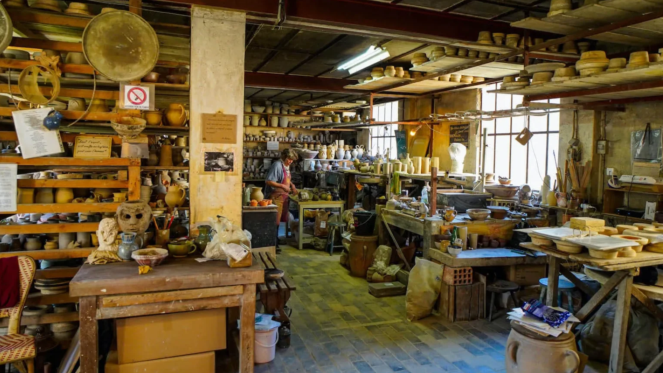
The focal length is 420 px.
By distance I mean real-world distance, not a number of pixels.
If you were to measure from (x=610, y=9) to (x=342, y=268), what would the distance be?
5.20 meters

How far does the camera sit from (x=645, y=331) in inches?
144

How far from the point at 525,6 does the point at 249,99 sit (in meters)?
10.4

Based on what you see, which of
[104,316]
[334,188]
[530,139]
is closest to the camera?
[104,316]

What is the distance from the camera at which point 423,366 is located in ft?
12.6

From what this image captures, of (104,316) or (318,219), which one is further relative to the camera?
(318,219)

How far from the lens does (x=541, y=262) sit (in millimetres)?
5095

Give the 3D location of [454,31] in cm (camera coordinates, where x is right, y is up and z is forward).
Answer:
(144, 180, 476)

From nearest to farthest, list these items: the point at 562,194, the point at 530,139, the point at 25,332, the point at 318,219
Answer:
1. the point at 25,332
2. the point at 562,194
3. the point at 530,139
4. the point at 318,219

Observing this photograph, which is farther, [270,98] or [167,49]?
[270,98]

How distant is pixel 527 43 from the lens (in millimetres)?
4638

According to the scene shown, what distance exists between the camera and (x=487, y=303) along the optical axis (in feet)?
16.8

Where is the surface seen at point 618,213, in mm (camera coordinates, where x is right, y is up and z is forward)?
(3647, -333, 5258)

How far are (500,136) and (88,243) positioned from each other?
22.9 feet

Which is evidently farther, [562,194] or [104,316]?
[562,194]

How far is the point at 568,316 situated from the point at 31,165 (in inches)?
175

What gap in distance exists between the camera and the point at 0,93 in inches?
140

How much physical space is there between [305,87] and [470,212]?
449 cm

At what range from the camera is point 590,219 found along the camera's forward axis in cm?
358

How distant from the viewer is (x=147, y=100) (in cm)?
373

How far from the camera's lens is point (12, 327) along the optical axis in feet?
10.7

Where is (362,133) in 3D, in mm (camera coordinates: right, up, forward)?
(1057, 1807, 14142)

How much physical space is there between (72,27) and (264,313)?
351cm
